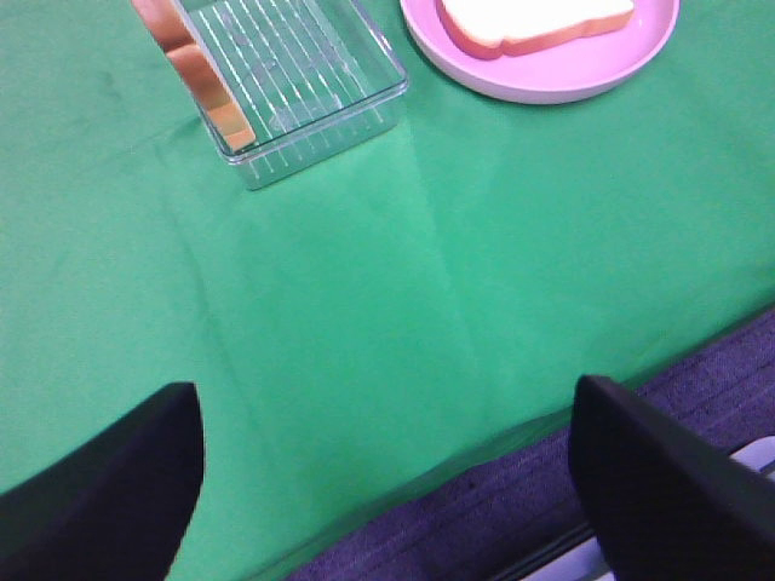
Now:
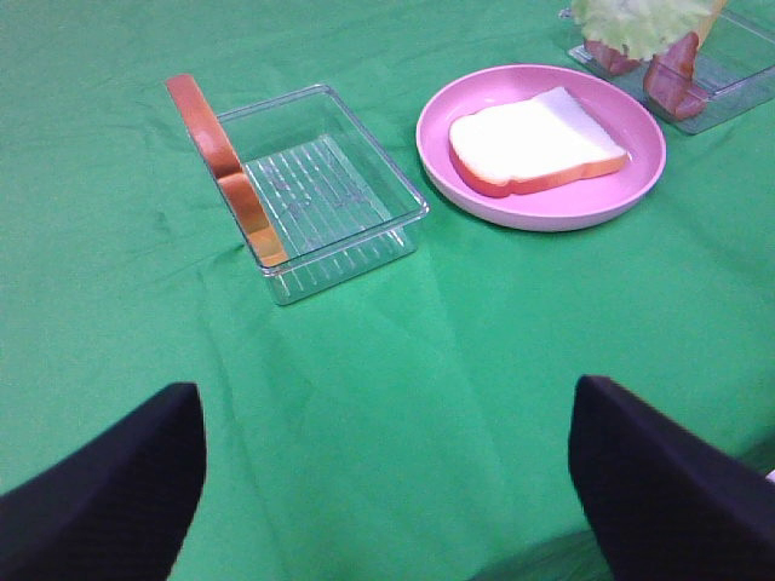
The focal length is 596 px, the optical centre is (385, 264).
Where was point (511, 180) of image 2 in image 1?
[504, 41]
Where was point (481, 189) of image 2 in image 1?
[469, 50]
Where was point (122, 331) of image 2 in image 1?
[82, 215]
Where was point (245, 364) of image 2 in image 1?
[216, 254]
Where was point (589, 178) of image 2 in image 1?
[589, 37]
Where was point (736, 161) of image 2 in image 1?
[753, 17]
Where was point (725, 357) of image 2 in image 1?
[709, 246]
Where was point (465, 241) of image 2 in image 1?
[450, 114]
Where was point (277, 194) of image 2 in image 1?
[238, 51]
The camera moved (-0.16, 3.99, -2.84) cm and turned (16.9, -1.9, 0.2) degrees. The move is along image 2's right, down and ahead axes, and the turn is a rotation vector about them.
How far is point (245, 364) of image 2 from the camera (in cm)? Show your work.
In image 1: (216, 254)
Lens distortion: small
Corrected for the turn = (216, 254) rotated by (-16.9, 1.9, -0.2) degrees = (231, 434)
Disparity in y = 434 - 364 = 70 px
Pixels from centre = 434 - 264 = 170 px
Depth = (focal length · move down - pixels from centre · move ahead) / disparity = (596 · 3.99 - 170 · (-2.84)) / 70 = (2378.04 - (-482.8)) / 70 = 2860.84 / 70 = 40.9 cm
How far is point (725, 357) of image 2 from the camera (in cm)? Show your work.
In image 1: (709, 246)
Lens distortion: small
Corrected for the turn = (709, 246) rotated by (-16.9, 1.9, -0.2) degrees = (748, 426)
Disparity in y = 426 - 357 = 69 px
Pixels from centre = 426 - 264 = 162 px
Depth = (focal length · move down - pixels from centre · move ahead) / disparity = (596 · 3.99 - 162 · (-2.84)) / 69 = (2378.04 - (-460.08)) / 69 = 2838.12 / 69 = 41.1 cm
